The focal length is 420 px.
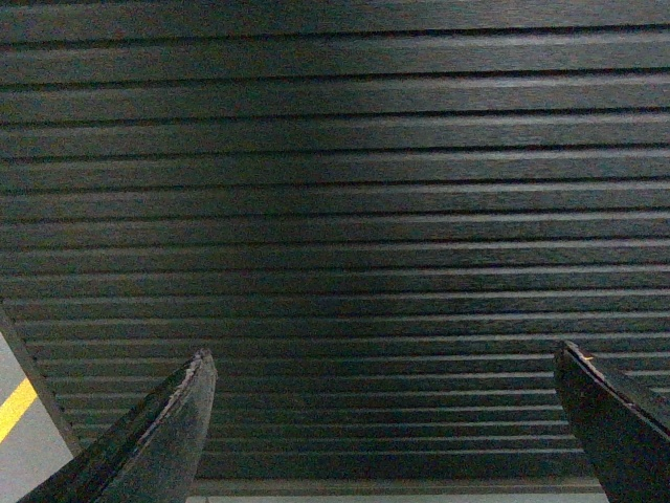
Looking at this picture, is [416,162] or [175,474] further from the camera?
[416,162]

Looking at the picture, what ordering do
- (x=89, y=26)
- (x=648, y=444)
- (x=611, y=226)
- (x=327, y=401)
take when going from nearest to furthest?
(x=648, y=444) < (x=89, y=26) < (x=611, y=226) < (x=327, y=401)

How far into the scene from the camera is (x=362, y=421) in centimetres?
38.9

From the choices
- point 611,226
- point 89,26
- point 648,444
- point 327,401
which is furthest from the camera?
point 327,401

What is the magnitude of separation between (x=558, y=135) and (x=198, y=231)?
0.808 feet

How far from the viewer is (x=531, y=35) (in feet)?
0.78

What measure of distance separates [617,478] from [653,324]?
0.32 m

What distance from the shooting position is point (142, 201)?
0.943 feet

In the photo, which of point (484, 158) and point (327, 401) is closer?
point (484, 158)

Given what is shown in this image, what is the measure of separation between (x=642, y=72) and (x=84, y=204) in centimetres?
36.8

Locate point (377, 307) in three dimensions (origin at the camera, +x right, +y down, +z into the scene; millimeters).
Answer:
(25, 37, 325)

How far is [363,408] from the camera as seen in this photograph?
0.38 metres

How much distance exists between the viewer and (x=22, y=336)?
0.35m

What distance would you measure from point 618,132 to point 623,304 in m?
0.14

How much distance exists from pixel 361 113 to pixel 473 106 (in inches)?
2.67

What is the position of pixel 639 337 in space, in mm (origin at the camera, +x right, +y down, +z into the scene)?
(240, 64, 337)

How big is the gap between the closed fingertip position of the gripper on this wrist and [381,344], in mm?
248

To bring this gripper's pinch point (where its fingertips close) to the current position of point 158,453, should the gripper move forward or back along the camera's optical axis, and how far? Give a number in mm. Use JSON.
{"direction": "back", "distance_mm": 28}

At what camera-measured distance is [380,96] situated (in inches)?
9.83

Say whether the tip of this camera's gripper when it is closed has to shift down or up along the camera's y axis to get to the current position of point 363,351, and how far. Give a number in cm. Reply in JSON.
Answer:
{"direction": "down", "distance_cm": 5.4}

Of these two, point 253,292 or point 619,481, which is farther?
point 253,292

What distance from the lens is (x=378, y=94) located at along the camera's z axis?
0.817ft

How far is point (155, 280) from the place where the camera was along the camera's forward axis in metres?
0.32

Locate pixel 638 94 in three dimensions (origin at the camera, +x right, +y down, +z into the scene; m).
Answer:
(0.176, -0.099, 0.249)

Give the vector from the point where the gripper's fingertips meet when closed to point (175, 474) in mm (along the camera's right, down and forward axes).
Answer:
(-41, 18, -22)

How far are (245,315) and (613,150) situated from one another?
282mm

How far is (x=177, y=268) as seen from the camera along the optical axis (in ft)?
1.02
